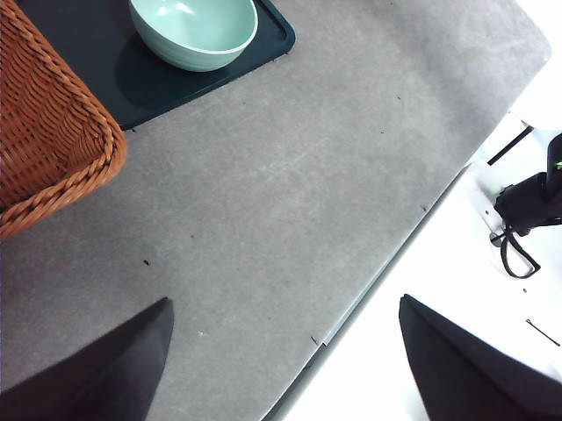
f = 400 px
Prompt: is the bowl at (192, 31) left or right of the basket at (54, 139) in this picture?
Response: Right.

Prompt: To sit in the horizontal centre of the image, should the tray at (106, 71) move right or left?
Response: Right.

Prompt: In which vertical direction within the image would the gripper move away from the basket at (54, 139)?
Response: Down.

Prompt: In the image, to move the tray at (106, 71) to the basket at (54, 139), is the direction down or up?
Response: Down.

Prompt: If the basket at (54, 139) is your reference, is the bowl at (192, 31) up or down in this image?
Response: Up.

